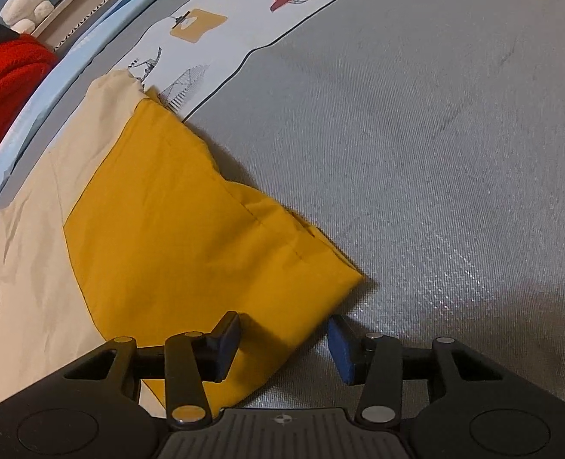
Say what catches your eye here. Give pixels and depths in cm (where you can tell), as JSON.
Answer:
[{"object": "yellow sleeve", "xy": [184, 241], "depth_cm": 17.6}, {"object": "garment", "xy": [21, 258]}]

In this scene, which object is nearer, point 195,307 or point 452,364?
point 452,364

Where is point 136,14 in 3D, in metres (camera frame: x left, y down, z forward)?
(0.334, -0.499, 0.560)

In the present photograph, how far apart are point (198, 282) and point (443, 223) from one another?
13.8cm

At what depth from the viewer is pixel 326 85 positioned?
23.3 centimetres

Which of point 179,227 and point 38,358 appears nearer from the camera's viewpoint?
point 179,227

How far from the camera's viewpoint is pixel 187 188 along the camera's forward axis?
0.188 m

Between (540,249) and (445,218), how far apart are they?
0.060m

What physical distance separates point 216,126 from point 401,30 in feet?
0.614

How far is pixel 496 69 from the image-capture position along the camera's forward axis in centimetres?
18.3

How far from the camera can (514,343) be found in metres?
0.121

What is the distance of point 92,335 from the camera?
0.199 meters

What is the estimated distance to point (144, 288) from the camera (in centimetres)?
17.9

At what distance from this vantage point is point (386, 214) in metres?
0.175

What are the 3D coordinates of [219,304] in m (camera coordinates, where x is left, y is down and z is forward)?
(0.034, 0.040, 0.167)

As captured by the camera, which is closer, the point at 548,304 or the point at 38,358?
the point at 548,304

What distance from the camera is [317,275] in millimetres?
158

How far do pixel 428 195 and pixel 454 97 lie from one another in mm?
84
